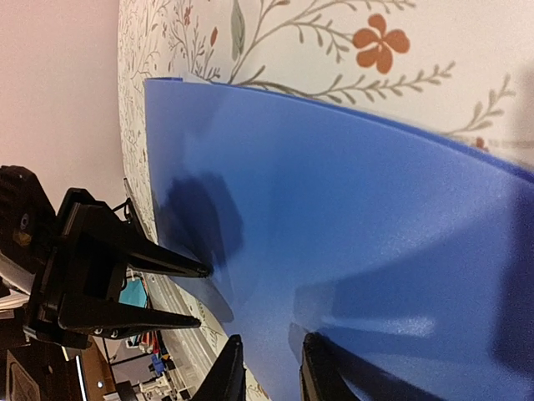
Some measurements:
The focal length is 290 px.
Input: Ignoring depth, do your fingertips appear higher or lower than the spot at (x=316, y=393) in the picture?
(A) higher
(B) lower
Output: A
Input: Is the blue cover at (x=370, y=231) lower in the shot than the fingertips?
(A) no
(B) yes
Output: A
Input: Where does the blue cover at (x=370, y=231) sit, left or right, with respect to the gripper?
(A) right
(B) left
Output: A
